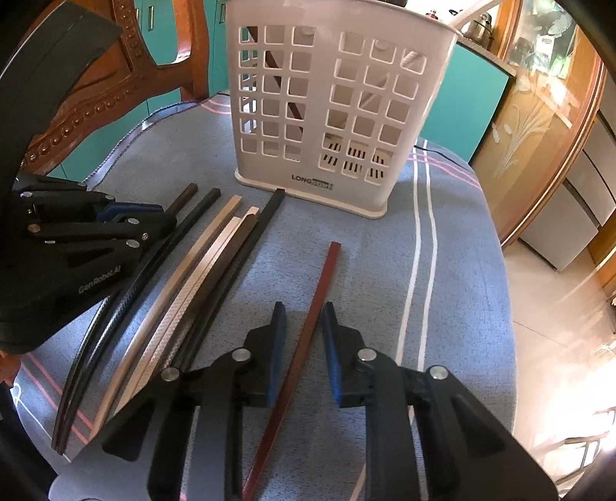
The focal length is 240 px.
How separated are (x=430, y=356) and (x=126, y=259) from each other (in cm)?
16.0

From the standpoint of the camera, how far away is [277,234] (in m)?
0.162

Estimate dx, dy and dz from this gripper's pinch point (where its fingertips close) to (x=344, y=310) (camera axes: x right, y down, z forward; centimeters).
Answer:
(2.2, -0.2, 0.3)

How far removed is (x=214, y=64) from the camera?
742 millimetres

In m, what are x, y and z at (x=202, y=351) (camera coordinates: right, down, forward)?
(-0.053, 0.053, 0.109)

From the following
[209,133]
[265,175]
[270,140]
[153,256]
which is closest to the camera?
[153,256]

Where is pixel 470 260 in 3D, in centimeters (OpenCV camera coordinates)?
(13.1, 0.7, 15.4)

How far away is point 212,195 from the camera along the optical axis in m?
0.176

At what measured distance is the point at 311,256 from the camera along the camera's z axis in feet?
0.506

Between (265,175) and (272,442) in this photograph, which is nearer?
(272,442)

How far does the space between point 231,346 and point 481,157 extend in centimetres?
130.2

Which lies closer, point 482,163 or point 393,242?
point 393,242

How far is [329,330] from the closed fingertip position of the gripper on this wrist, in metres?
0.034

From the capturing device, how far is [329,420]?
0.093m

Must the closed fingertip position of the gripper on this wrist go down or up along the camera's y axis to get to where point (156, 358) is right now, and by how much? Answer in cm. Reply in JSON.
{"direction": "down", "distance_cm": 2.1}

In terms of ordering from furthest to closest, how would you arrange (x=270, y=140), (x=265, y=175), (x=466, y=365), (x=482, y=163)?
(x=482, y=163) → (x=265, y=175) → (x=270, y=140) → (x=466, y=365)

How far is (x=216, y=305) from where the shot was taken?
12.4 cm

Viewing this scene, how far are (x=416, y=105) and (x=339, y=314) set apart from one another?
5.20 inches

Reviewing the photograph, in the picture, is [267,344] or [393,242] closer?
[267,344]

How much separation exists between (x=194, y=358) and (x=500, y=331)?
19.4 centimetres

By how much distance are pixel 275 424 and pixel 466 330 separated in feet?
0.414

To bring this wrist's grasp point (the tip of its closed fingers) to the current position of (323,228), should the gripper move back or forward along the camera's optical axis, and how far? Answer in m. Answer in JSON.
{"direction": "forward", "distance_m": 0.042}

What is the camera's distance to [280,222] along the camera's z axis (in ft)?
0.557

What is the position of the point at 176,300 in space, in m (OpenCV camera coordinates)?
(-0.074, 0.028, 0.121)

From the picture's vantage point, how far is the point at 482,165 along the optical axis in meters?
0.855

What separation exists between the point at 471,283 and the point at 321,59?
0.589ft

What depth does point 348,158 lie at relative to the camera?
0.154 m
